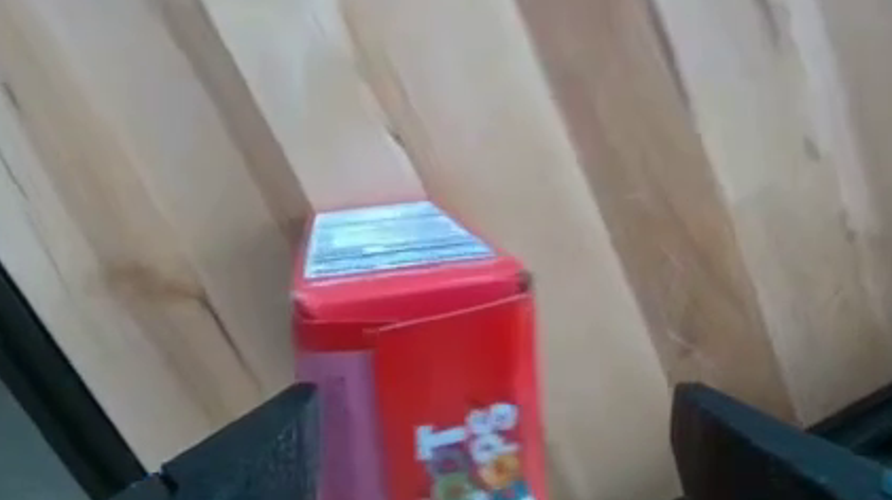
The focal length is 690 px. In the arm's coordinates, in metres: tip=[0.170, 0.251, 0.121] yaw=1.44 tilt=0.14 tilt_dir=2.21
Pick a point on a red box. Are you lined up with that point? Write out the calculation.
Red box: at (414, 297)
Spot straight below the gripper: (496, 388)
Error right in the picture ≈ -0.014 m
Error up in the picture ≈ 0.016 m
Picture right, in the arm's axes = (cos(yaw), sin(yaw)) = (cos(1.44), sin(1.44)) = (0.130, 0.991)
Picture up, in the arm's axes = (-sin(yaw), cos(yaw)) = (-0.991, 0.130)
Move = error right * picture right + error up * picture up = -0.014 * (0.130, 0.991) + 0.016 * (-0.991, 0.130) = (-0.018, -0.012) m
Goal = tip + move = (0.170, 0.251) + (-0.018, -0.012) = (0.152, 0.239) m
Length of the move = sqrt((-0.018)^2 + (-0.012)^2) = 0.022 m
Lined up (within 0.02 m)? 0.022 >= 0.02, so no
